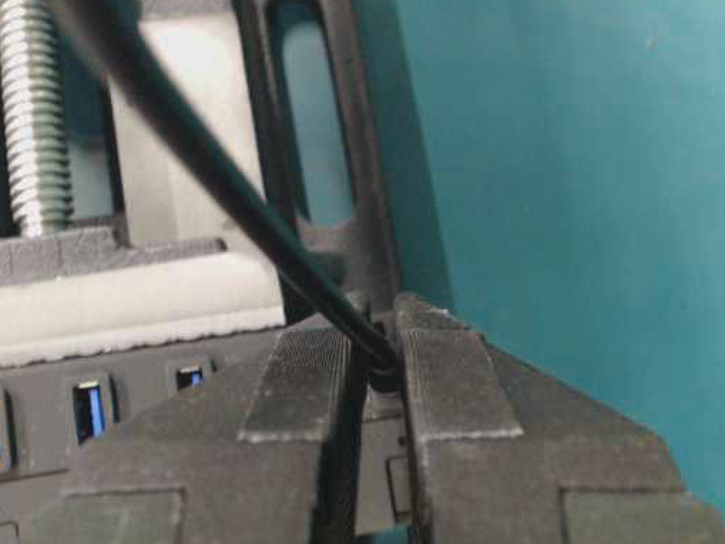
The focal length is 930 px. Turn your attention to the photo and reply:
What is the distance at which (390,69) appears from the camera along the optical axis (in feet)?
0.878

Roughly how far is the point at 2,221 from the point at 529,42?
15.3 cm

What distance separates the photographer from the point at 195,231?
8.92 inches

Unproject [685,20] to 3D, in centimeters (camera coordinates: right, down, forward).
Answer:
(9.5, -7.4, 27.2)

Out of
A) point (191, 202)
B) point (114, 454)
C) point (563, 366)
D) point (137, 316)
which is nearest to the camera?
point (114, 454)

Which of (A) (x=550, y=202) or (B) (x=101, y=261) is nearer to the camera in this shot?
(B) (x=101, y=261)

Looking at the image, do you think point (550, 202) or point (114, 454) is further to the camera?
point (550, 202)

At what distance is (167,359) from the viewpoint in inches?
7.60

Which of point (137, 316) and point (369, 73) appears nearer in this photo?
point (137, 316)

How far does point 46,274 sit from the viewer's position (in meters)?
0.201

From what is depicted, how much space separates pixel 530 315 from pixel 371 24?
0.314ft

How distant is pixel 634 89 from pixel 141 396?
0.545 ft

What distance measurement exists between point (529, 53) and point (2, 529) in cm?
18.6

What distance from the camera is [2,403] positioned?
18.8 centimetres

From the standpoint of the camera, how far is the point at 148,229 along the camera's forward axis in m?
0.226

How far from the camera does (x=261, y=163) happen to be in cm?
23.3

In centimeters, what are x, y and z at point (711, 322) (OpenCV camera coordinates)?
(9.7, 1.4, 25.5)

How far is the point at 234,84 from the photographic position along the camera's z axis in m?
0.235

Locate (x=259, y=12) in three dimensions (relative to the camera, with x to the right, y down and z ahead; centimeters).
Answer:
(-2.8, -7.2, 26.0)

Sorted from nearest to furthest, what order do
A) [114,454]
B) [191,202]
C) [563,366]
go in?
[114,454]
[191,202]
[563,366]

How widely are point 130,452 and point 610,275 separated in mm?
188

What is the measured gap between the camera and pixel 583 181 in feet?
0.861
